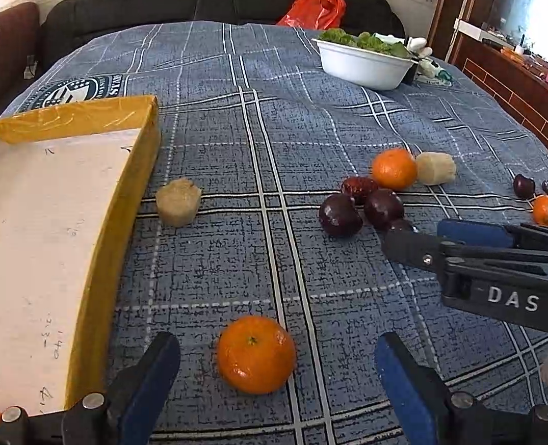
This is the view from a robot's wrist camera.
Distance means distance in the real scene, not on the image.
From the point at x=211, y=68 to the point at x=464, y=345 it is 433 millimetres.
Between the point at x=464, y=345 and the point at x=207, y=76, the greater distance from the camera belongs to the point at x=207, y=76.
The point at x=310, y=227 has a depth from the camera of 214 millimetres.
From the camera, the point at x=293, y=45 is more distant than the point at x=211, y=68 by 129 millimetres.
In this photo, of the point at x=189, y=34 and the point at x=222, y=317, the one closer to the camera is the point at x=222, y=317.
